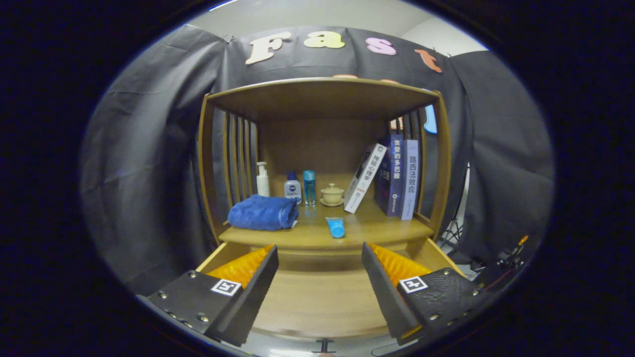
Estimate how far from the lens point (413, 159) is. Point (413, 159) sits about 37.5 cm away.
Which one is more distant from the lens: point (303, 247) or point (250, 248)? Point (250, 248) is further.
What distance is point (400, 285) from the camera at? Its depth is about 6.6 cm.
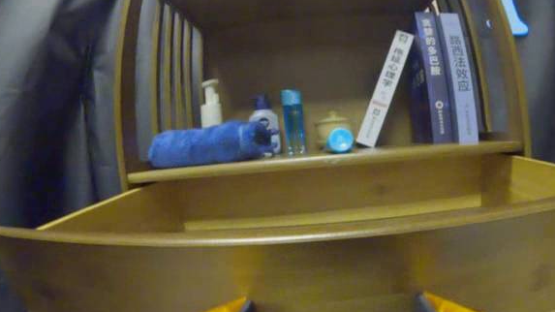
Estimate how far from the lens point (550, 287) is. Point (550, 287) sits about 11.6 cm away.
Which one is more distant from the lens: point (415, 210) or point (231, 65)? Point (231, 65) is further.
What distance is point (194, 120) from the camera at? Its depth is about 65.6 cm.
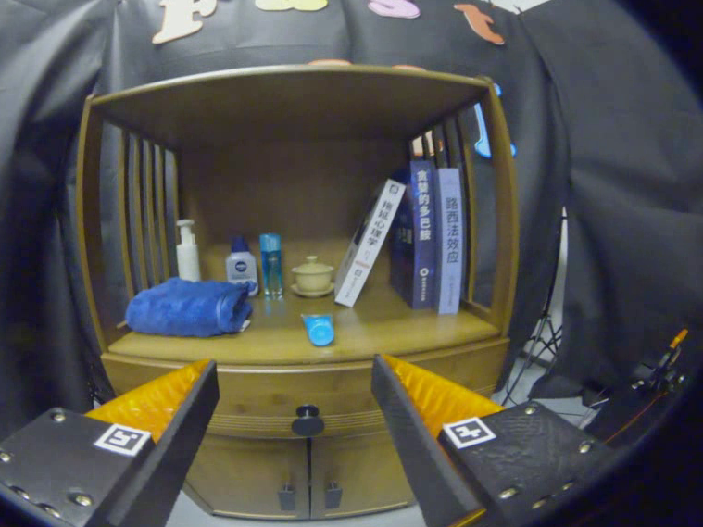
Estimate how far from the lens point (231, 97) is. Point (231, 97) sits about 33.0 cm away.
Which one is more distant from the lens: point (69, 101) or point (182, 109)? Point (69, 101) is further.
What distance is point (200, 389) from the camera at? Its depth is about 10.7 cm.
